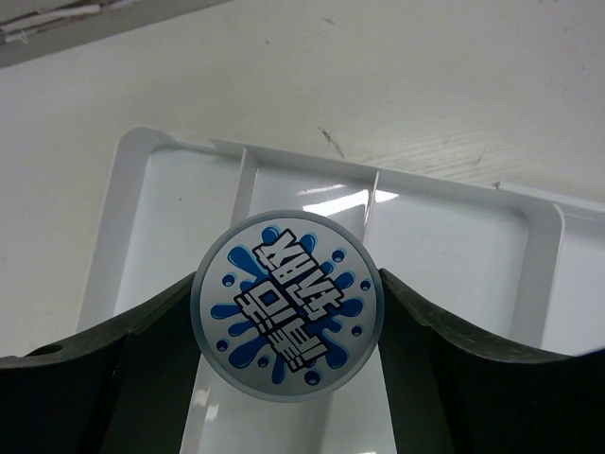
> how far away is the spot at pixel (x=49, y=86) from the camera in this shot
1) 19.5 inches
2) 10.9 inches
2)
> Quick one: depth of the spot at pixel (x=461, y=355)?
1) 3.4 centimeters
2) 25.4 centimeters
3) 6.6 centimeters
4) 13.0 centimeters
3)
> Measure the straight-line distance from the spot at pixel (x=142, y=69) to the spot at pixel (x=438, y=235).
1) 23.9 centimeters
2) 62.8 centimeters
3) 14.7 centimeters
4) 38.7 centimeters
1)
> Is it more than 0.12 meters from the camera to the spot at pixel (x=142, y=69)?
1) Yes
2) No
1)
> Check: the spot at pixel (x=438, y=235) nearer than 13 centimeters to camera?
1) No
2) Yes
1)
